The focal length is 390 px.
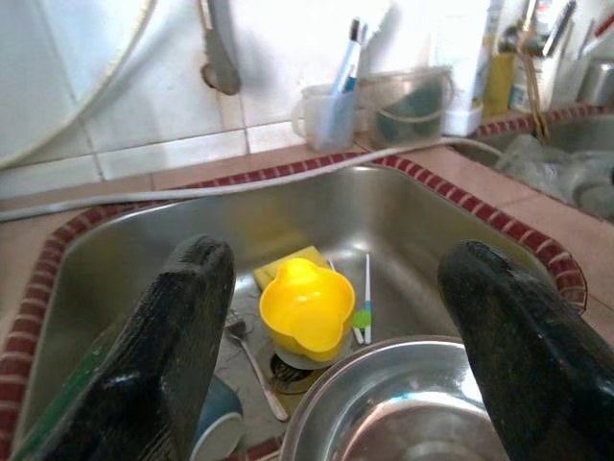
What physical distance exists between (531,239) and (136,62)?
0.460 metres

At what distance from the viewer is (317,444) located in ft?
0.579

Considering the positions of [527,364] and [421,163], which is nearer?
[527,364]

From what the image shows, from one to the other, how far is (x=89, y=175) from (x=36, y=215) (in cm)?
8.7

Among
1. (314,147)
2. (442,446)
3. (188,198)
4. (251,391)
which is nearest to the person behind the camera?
(442,446)

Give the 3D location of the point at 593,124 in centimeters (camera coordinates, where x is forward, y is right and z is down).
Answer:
(67.5, 49.9, -18.2)

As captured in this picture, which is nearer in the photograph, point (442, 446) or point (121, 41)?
point (442, 446)

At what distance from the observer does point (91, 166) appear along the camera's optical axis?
47.6 cm

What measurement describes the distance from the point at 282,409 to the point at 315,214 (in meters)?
0.248

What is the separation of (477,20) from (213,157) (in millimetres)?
388

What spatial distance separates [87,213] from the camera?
0.418 meters

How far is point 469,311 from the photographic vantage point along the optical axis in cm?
8.8

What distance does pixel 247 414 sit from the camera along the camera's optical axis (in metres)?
0.385

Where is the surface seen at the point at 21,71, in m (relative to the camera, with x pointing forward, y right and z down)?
(0.408, -0.309, -0.167)

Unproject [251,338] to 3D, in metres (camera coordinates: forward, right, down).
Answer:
(0.461, -0.071, 0.133)

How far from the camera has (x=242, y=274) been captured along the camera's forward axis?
52.3 centimetres

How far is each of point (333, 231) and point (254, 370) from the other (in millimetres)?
218

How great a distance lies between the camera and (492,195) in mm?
409

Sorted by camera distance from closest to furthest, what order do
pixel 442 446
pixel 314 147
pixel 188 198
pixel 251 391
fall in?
pixel 442 446, pixel 251 391, pixel 188 198, pixel 314 147

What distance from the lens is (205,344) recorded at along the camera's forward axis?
0.079 metres

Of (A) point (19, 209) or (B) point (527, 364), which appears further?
(A) point (19, 209)

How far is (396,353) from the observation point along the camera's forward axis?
0.684 ft

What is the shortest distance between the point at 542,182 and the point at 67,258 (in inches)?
25.78
